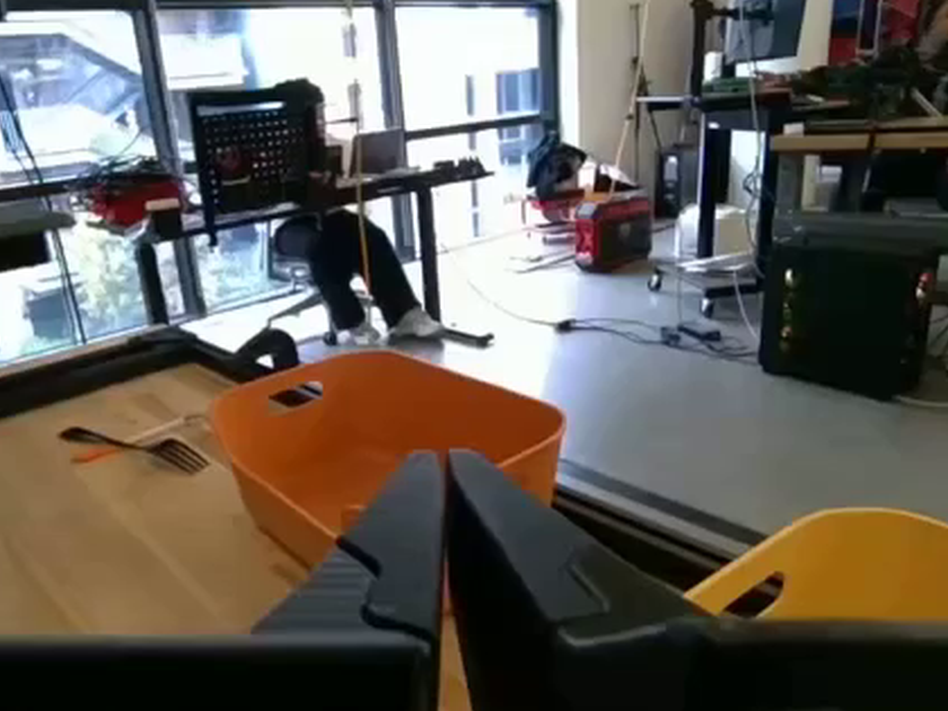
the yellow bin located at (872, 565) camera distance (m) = 0.28
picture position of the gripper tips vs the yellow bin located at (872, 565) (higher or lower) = higher
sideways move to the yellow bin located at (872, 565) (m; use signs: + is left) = -0.18
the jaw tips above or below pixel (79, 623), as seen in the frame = above
